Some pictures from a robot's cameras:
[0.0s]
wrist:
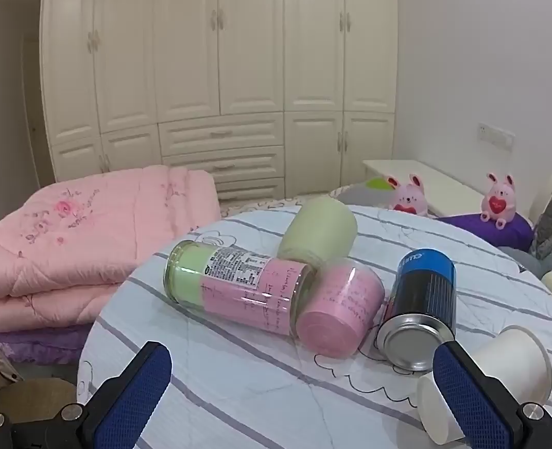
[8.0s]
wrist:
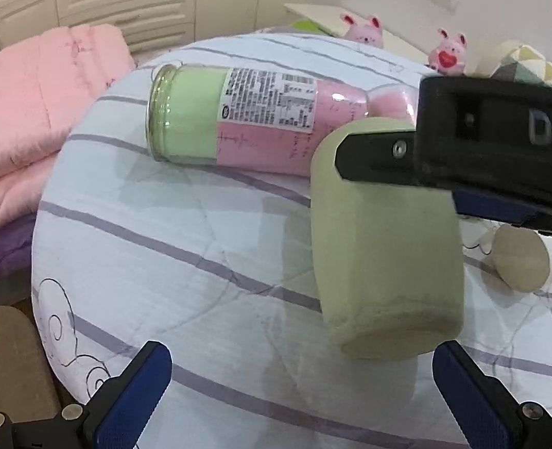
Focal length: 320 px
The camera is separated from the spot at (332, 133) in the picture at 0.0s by 200 cm.
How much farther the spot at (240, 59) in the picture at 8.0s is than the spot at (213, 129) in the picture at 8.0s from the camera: 15 cm.
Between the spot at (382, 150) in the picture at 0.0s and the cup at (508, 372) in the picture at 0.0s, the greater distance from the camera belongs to the spot at (382, 150) in the picture at 0.0s.
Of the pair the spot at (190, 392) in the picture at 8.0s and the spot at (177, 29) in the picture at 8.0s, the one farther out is the spot at (177, 29) in the picture at 8.0s.
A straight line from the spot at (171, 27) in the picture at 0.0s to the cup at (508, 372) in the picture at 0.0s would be 203 cm long.
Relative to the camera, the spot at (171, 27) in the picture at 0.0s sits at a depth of 154 cm.
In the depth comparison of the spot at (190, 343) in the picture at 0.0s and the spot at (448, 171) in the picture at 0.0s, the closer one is the spot at (190, 343) in the picture at 0.0s.
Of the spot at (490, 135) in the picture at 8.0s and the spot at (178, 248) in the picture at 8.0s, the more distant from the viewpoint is the spot at (178, 248) in the picture at 8.0s.
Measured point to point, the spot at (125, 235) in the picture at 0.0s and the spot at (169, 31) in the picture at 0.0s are 138 cm apart.
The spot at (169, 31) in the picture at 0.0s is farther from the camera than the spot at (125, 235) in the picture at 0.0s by 71 cm.
